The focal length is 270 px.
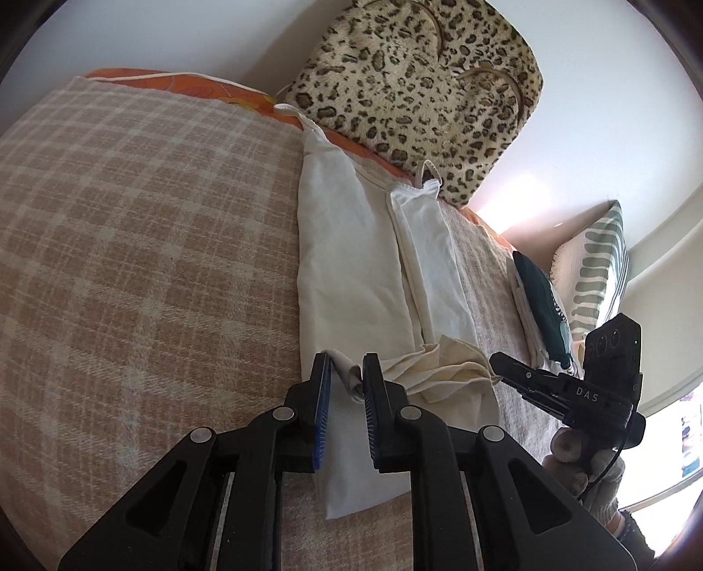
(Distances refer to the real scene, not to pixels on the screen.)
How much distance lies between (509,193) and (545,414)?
54.2 cm

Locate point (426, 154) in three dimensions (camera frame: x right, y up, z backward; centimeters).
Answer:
(12.9, 22.0, -38.2)

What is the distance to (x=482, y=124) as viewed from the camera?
353 mm

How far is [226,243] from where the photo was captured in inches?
6.41

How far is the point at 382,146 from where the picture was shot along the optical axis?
356mm

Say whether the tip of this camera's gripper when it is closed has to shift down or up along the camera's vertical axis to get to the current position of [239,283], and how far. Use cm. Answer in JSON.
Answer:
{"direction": "up", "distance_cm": 4.0}

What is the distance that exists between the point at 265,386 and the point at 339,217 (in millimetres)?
143

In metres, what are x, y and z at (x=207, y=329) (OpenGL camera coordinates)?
(-0.075, -0.021, -0.131)

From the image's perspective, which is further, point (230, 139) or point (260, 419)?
point (230, 139)

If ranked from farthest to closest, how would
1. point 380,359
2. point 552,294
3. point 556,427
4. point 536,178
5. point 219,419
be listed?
point 536,178, point 552,294, point 556,427, point 380,359, point 219,419

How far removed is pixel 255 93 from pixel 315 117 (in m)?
0.100

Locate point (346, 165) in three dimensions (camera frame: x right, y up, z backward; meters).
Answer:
(0.000, 0.122, -0.242)

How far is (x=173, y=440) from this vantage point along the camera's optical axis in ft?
0.308

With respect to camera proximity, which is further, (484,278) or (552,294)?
(552,294)

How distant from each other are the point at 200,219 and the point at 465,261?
0.324m

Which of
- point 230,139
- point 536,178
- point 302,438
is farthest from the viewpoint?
point 536,178

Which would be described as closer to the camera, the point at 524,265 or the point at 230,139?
the point at 230,139

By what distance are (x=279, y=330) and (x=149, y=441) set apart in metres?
0.098

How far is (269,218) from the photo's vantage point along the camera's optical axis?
0.192 m

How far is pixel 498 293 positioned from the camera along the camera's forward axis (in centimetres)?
36.3

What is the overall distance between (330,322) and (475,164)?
1.331ft

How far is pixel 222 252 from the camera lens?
0.158 meters

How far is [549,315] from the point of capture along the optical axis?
32.8cm

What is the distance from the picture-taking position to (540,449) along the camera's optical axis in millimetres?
250

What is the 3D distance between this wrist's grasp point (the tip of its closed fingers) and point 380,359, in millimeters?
51

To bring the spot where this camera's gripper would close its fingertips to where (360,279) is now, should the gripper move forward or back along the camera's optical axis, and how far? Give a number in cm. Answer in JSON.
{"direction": "forward", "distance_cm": 6.8}

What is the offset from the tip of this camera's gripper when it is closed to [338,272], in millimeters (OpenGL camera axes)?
(-5, 48, -58)
